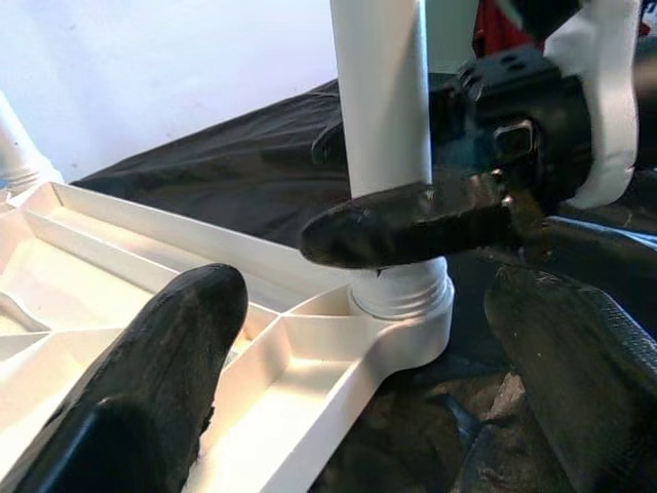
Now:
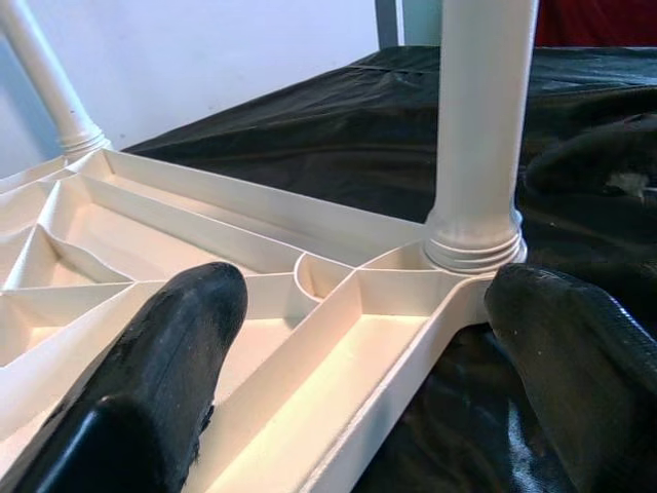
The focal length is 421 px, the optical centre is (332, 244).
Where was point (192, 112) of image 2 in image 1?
[149, 139]
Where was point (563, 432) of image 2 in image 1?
on the gripper
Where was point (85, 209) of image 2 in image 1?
[26, 244]
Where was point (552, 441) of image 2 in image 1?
on the gripper
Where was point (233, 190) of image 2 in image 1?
[176, 227]
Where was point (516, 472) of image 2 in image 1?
out of view
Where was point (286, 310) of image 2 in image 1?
hidden
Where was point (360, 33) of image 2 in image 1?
[321, 60]
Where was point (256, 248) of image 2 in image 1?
hidden
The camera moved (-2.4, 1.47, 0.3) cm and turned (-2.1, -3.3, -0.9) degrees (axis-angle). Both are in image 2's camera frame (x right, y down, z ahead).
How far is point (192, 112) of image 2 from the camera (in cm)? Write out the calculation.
Same point in image 1: (149, 139)
Lens distortion: small
Corrected for the turn = (149, 139) rotated by (2.1, 3.3, 0.9) degrees = (177, 122)
Shift in x = 177 - 192 = -15 px
Pixels from centre = 177 - 332 = -155 px
Depth = (focal length × move right - pixels from centre × move ahead) / shift = (421 × (-2.4) - (-155) × 0.3) / (-15) = (-1010.4 - (-46.5)) / (-15) = -963.9 / (-15) = 64.3 cm
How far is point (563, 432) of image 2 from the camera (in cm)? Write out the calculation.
Same point in image 1: it moves with the camera, so can't triangulate
Depth ≈ 7.6 cm
